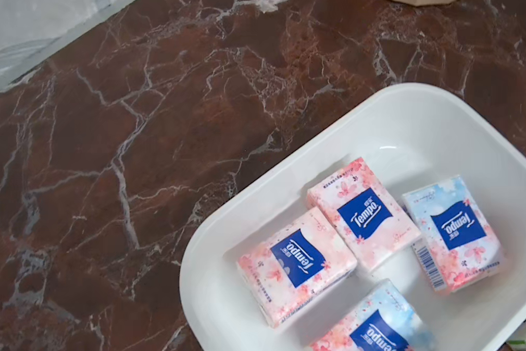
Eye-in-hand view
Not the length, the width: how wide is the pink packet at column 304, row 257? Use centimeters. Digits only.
5.0
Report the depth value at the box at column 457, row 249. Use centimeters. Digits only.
25.6
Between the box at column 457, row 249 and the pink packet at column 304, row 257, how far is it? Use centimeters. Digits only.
11.2
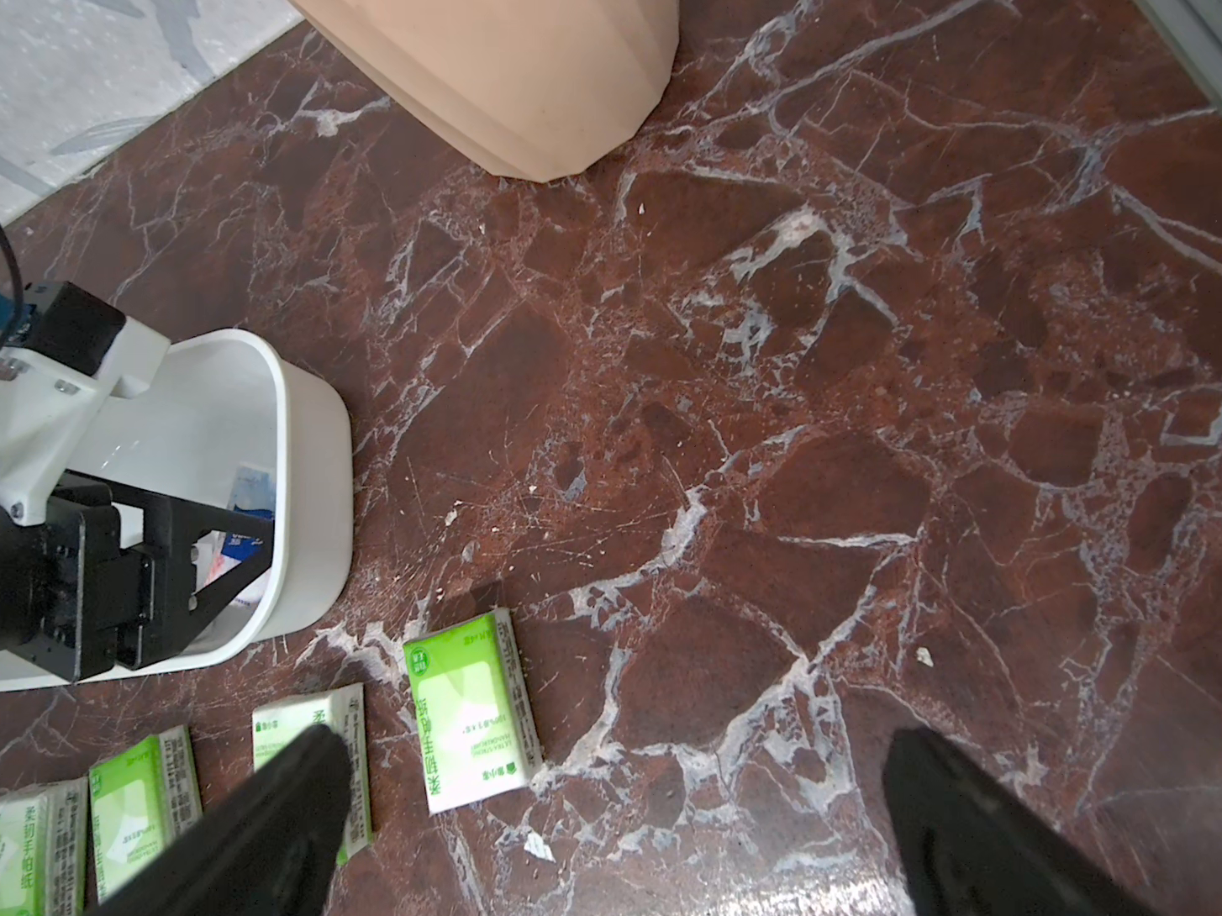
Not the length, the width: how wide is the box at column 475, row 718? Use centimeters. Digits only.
5.3
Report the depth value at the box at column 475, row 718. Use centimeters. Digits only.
26.6
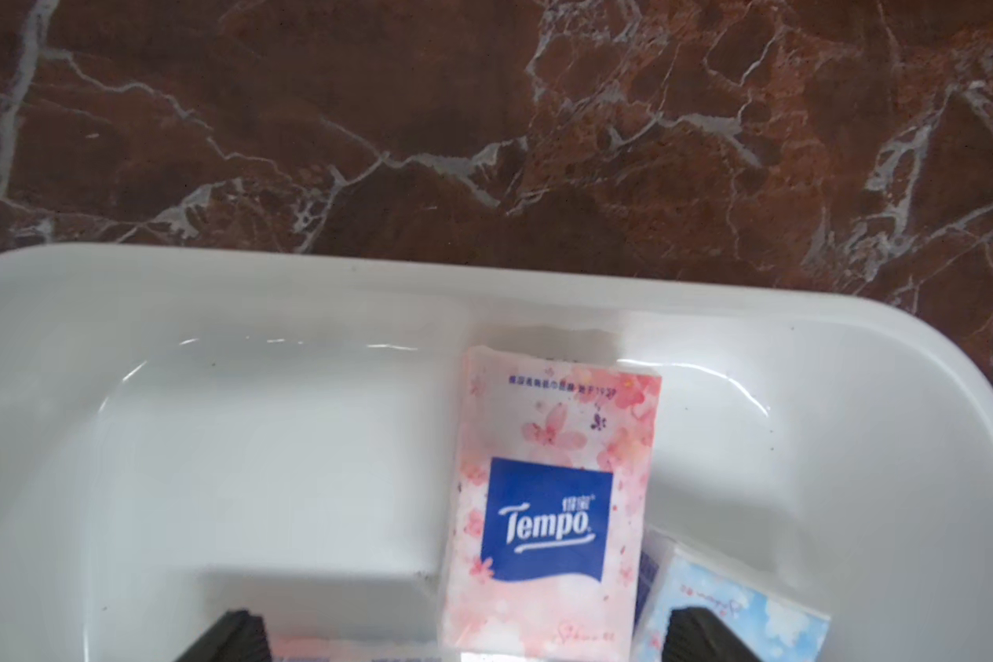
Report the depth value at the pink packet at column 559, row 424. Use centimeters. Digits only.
13.9
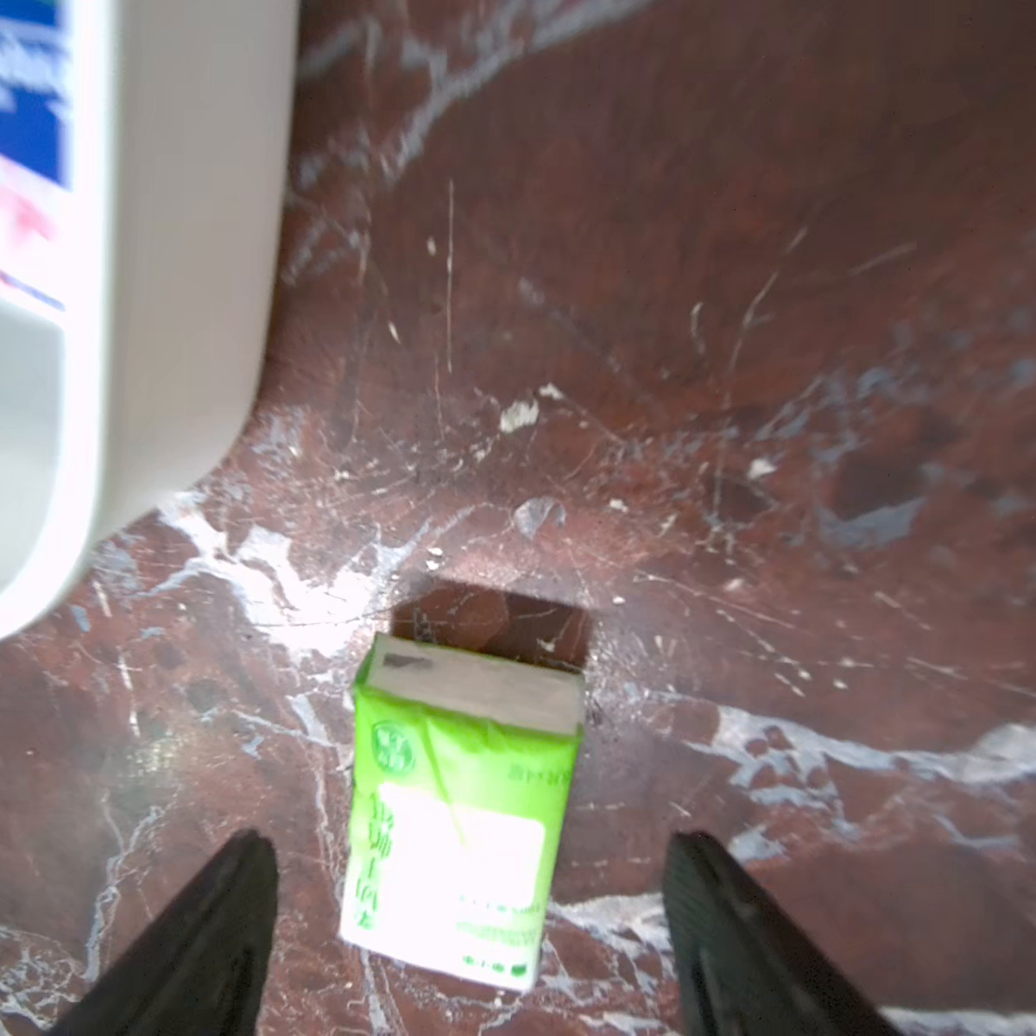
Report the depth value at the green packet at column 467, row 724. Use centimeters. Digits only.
12.6
